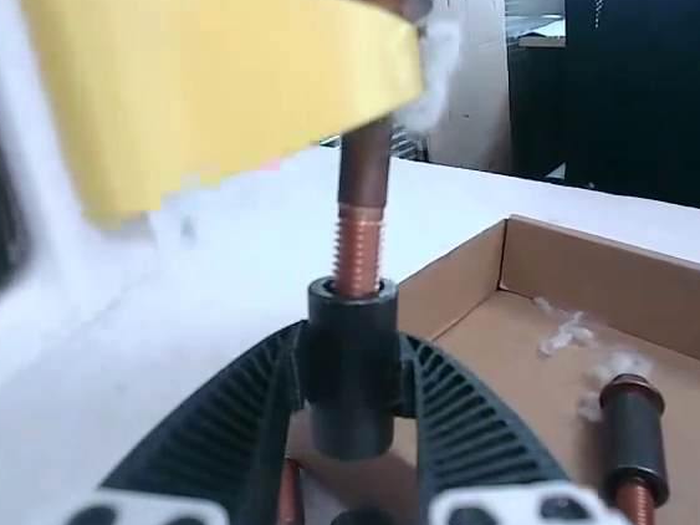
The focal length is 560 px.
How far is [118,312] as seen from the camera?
298mm

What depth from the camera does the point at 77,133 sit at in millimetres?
51

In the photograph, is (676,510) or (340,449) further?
(676,510)

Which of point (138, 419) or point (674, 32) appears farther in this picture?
point (674, 32)

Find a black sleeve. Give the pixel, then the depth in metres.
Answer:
(351, 381), 0.111 metres

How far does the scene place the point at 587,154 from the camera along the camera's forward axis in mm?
597

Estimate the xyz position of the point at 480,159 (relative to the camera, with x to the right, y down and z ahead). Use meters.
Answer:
(0.266, -0.209, 1.128)

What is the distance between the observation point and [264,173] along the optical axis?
0.500 m

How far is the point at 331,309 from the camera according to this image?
0.356ft

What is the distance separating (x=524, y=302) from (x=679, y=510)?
0.114 meters

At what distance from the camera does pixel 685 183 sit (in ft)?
1.755

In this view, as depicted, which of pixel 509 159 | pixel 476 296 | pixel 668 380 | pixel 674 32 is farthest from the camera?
pixel 509 159

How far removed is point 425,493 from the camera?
0.259ft

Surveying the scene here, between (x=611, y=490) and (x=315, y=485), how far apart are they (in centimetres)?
9.3

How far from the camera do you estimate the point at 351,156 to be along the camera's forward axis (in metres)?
0.107

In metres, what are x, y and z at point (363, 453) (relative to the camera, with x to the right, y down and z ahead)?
(0.003, 0.039, 0.116)

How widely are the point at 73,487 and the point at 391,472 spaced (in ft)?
0.370

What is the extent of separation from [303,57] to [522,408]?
172mm
